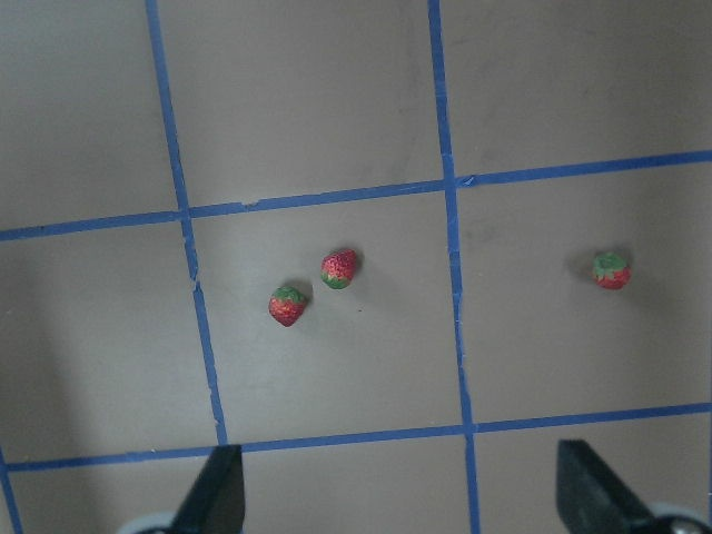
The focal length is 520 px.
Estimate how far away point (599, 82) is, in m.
0.445
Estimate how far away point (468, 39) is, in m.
0.443
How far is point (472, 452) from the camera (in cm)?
50.5
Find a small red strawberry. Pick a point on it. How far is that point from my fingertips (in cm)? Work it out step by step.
Where the fingertips would meet: pixel (397, 454), depth ≈ 16.0 cm
Small red strawberry: pixel (287, 303), depth ≈ 45.9 cm
Forward = object depth - fingertip depth = 45.9 - 16.0 = 29.9 cm
Right of the fingertips ≈ -7.5 cm
Down from the fingertips ≈ -2.7 cm
Total distance = √(forward² + right² + down²) = √(29.9² + (-7.5)² + (-2.7)²) = 30.9 cm
